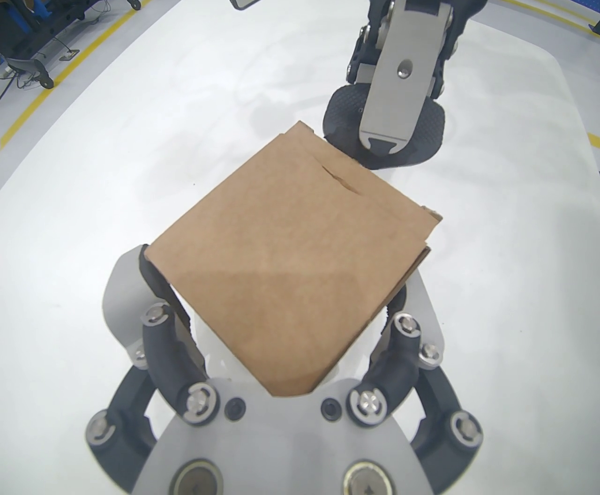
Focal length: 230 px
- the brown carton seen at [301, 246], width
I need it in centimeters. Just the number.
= 9.5
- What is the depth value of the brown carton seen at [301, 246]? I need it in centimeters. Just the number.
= 9.1
